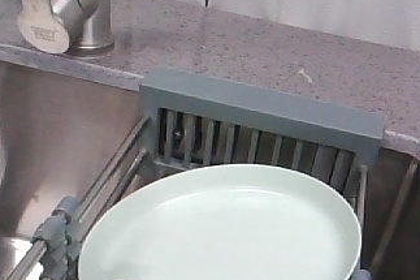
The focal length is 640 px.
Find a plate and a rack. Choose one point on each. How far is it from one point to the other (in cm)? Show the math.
Plate: at (224, 255), depth ≈ 43.8 cm
Rack: at (261, 118), depth ≈ 50.1 cm
Offset in the image plane ≈ 10.3 cm
Depth offset = 50.1 - 43.8 = 6.3 cm
Total distance = sqrt(offset in the image plane^2 + depth offset^2) = sqrt(10.3^2 + 6.3^2) = 12.1 cm
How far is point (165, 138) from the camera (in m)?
0.53
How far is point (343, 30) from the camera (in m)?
0.66
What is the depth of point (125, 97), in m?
0.53
